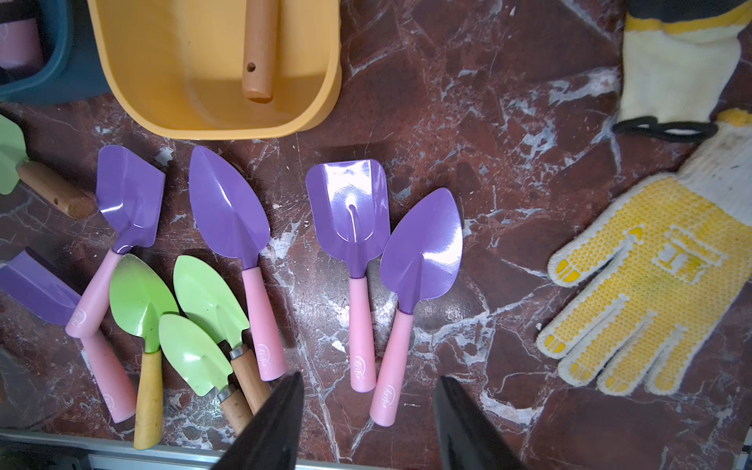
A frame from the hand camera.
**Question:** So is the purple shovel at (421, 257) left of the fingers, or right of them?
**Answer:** Right

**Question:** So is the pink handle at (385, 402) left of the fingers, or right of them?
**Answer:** Right

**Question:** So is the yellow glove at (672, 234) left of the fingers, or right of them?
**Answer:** Right

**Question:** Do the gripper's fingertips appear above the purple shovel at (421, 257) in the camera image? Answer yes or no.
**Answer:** No

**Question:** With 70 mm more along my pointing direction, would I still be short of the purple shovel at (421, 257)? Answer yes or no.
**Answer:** Yes

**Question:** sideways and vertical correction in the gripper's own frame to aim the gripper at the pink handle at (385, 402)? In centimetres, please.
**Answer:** 1.5 cm right; 15.4 cm down

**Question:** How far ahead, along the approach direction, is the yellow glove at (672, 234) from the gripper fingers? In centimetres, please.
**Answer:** 13.3 cm

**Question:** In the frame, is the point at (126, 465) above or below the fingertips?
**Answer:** Below

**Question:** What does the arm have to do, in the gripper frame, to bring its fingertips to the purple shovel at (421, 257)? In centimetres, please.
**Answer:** 4.8 cm right; 3.8 cm down; 14.9 cm forward

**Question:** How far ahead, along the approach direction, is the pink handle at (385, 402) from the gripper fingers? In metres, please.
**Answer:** 0.096 m

